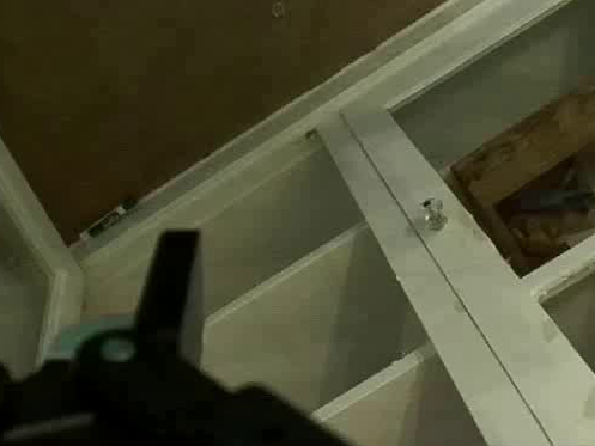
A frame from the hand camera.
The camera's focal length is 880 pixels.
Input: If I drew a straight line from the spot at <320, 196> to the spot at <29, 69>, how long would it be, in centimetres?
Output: 48.2 centimetres
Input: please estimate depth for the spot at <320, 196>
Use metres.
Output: 1.329 metres
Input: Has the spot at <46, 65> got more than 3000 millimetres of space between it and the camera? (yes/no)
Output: no
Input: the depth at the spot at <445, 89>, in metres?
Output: 1.290 metres
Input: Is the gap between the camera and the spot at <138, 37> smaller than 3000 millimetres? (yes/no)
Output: yes
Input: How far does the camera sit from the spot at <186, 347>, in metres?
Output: 0.130 metres
